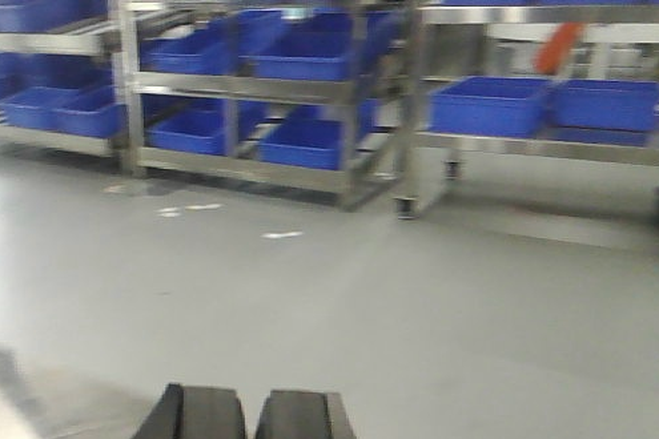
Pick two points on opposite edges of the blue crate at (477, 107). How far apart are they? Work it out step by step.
Real size ≈ 42.7 cm
Edge pixels: (432, 107), (545, 107)
Apparent size = 545 − 432 = 113 px
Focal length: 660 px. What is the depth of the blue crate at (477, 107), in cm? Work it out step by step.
Depth = focal length × real size ÷ apparent size = 660 × 42.7 ÷ 113 = 249.4 cm
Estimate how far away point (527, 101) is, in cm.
248.0
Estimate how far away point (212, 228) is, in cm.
284.7
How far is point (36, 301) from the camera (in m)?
2.275
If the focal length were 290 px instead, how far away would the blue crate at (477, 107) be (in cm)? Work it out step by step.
Depth = focal length × real size ÷ apparent size = 290 × 42.7 ÷ 113 = 109.6 cm
